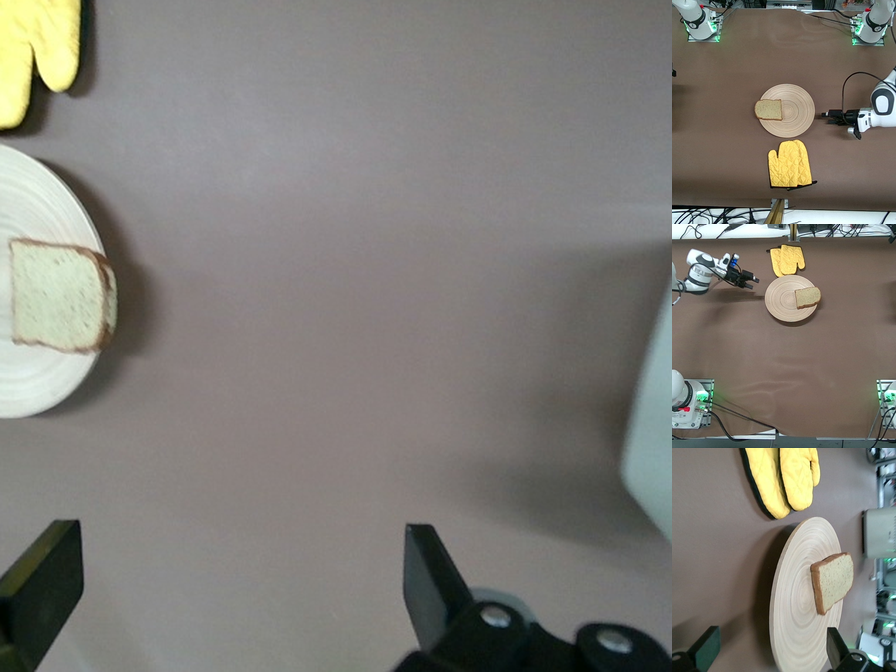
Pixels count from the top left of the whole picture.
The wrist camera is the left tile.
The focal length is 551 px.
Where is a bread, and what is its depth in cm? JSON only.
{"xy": [61, 294], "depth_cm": 55.8}
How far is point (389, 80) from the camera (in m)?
0.496
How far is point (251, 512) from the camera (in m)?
0.604
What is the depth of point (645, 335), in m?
0.480
